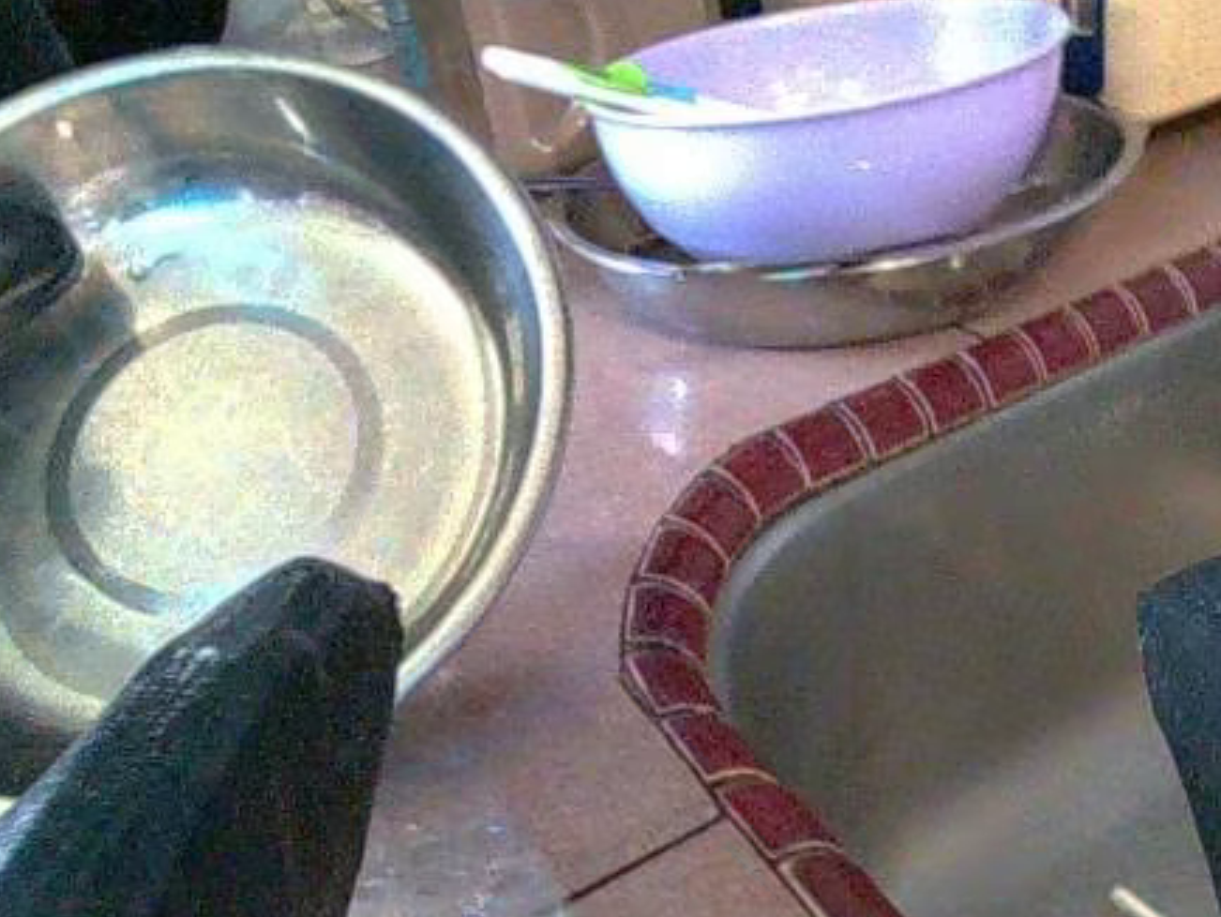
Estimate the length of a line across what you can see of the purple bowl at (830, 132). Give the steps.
Real size ≈ 12.4 cm
Edges: (607, 164), (1053, 101)
Apparent size = sqrt((1053 - 607)^2 + (164 - 101)^2) = 450 px
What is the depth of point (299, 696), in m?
0.077
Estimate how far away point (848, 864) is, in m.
0.173
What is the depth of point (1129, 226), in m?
0.344
